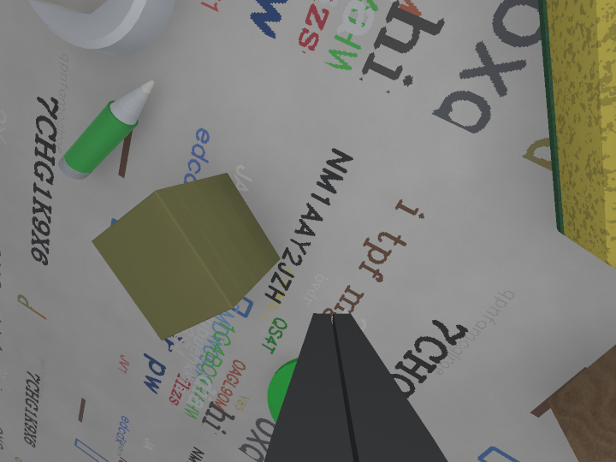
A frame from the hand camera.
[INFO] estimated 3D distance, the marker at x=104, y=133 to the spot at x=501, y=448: 29.9 cm.
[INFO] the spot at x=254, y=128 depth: 16.5 cm.
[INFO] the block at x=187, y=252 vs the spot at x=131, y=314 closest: The block at x=187, y=252.
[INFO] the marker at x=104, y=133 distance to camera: 17.5 cm.
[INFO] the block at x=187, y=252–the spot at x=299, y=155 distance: 7.6 cm.
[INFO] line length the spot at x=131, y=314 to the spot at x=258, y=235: 14.6 cm.
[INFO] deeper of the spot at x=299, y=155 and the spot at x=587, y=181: The spot at x=299, y=155.
